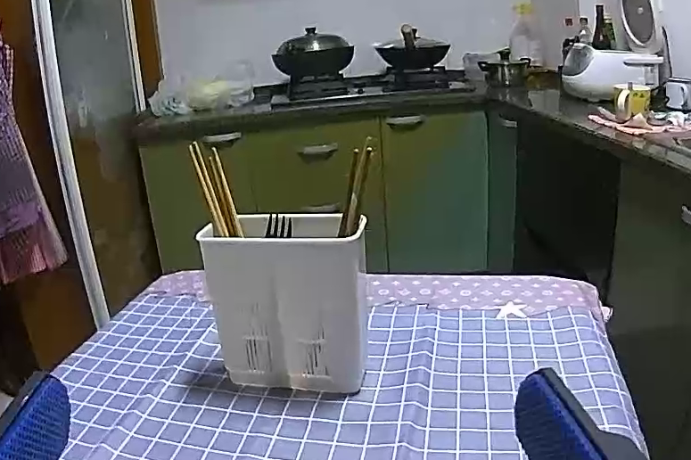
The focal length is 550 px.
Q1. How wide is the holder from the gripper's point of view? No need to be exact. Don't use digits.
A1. One hundred forty-five millimetres.

